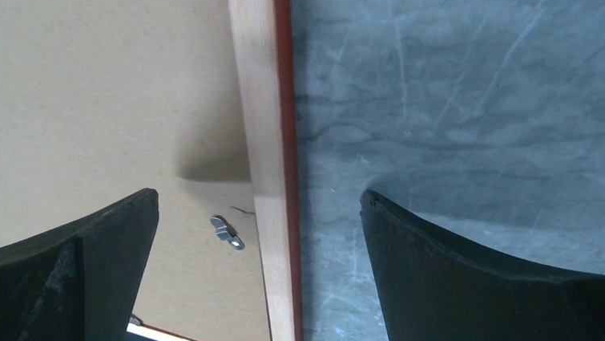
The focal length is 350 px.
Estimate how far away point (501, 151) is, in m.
0.122
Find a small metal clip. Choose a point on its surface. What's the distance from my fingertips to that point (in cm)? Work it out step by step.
Where the fingertips would meet: pixel (258, 197), depth ≈ 14.9 cm
Small metal clip: pixel (226, 234), depth ≈ 18.2 cm
Forward = object depth - fingertip depth = 18.2 - 14.9 = 3.3 cm
Right of the fingertips ≈ -1.8 cm
Down from the fingertips ≈ 2.4 cm
Total distance = √(forward² + right² + down²) = √(3.3² + (-1.8)² + 2.4²) = 4.5 cm
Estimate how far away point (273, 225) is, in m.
0.163
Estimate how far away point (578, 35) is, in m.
0.098
